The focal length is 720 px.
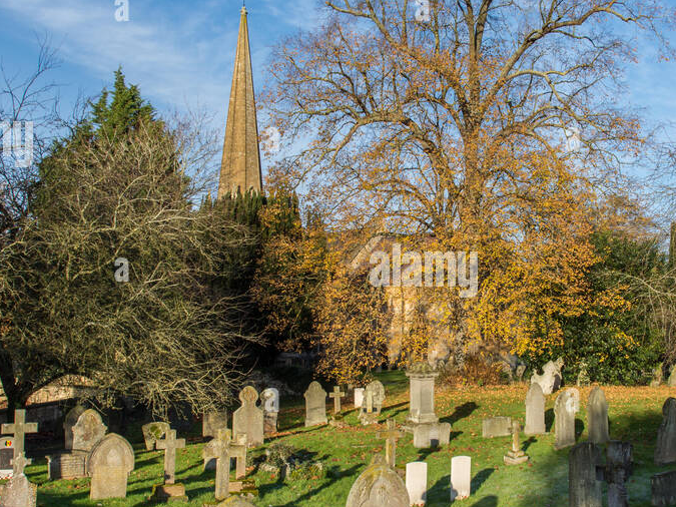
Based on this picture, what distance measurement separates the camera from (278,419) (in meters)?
22.9

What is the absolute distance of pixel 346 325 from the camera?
2186cm

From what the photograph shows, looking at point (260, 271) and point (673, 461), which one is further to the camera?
point (260, 271)

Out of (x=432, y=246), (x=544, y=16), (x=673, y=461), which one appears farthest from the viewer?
(x=544, y=16)

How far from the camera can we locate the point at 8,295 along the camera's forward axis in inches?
721

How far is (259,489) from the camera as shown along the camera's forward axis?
13577mm

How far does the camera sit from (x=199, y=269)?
2321 centimetres

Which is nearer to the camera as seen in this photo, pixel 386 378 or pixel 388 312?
pixel 388 312

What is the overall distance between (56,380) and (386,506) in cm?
1545

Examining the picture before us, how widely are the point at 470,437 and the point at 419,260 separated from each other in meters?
5.55

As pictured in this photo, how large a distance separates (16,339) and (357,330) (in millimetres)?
8740

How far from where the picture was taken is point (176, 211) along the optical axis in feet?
68.2

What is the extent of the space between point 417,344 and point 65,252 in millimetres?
9458

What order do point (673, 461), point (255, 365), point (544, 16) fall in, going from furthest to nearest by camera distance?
1. point (255, 365)
2. point (544, 16)
3. point (673, 461)

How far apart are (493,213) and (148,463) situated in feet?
36.5

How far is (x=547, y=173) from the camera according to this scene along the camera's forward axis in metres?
20.1

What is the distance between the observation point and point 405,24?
25176 millimetres

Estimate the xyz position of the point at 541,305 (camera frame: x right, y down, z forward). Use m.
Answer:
(6.01, 1.51, 20.63)

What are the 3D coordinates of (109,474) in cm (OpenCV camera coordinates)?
(-414, 406, 1344)

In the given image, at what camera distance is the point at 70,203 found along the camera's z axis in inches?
770

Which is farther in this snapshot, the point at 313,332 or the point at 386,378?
the point at 386,378

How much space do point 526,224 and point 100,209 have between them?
1179 centimetres

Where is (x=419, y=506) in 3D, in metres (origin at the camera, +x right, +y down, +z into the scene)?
(1.41, 4.39, 12.07)
